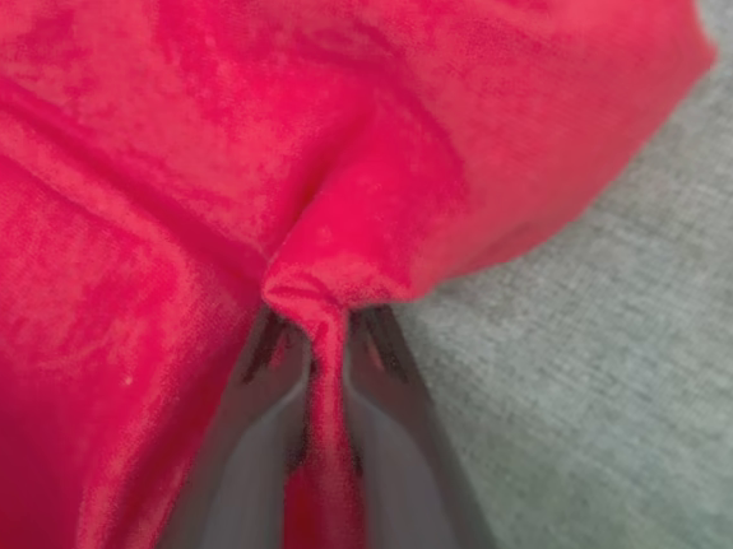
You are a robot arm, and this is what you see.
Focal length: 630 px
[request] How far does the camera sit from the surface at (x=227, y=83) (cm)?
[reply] Roughly 9.5 cm from the viewpoint.
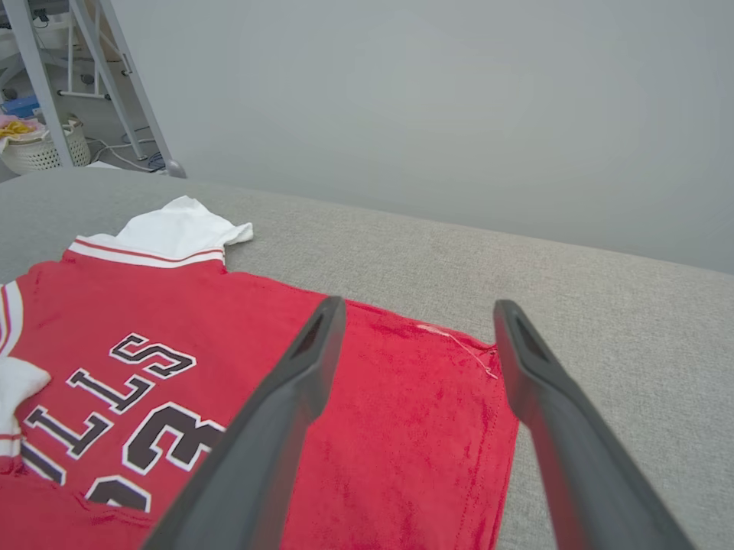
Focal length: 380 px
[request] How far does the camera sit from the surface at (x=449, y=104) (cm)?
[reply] Roughly 55.2 cm from the viewpoint.
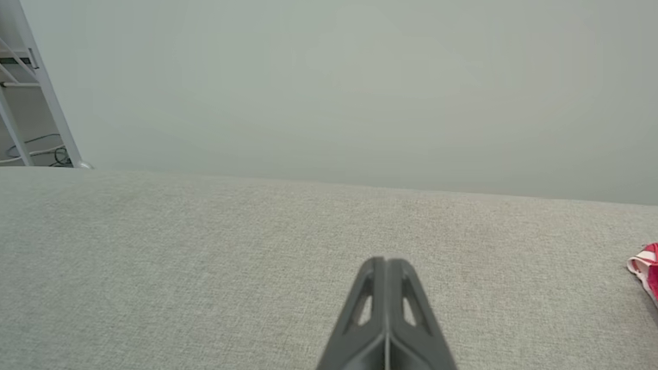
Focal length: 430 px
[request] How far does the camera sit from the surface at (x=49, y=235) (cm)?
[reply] Roughly 40.6 cm from the viewpoint.
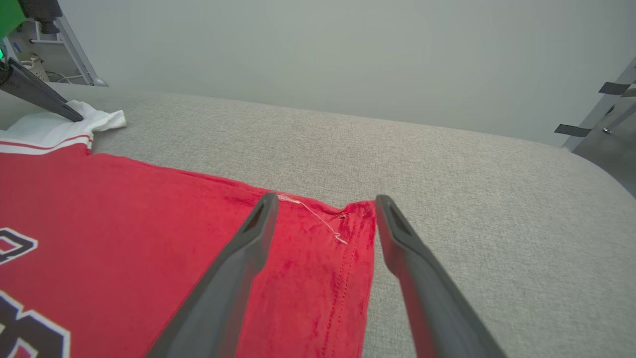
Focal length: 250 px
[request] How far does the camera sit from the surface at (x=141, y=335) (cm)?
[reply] Roughly 13.0 cm from the viewpoint.
